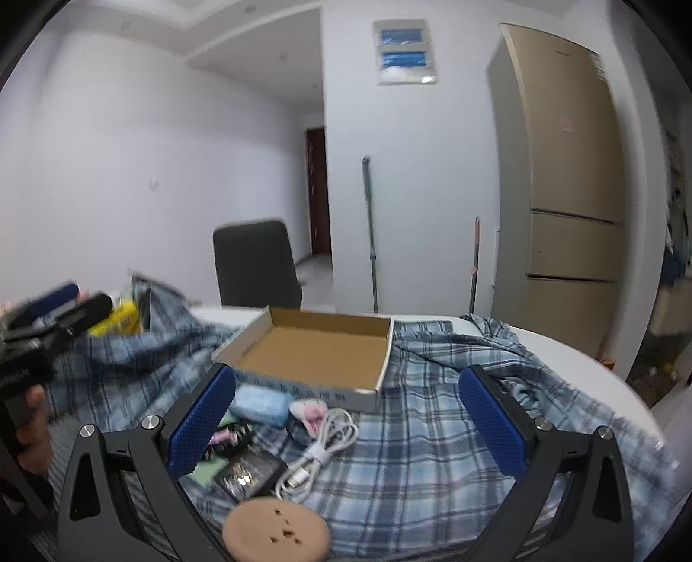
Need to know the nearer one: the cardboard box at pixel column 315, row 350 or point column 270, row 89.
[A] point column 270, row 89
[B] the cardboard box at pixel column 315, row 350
B
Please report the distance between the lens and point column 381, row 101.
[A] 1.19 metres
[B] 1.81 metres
A
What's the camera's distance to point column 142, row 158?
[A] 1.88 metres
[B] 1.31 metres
B
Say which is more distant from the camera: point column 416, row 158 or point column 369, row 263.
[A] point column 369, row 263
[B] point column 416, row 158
A
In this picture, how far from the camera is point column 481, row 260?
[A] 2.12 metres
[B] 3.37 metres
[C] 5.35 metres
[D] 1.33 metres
D
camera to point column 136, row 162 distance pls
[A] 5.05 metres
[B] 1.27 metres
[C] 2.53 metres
B
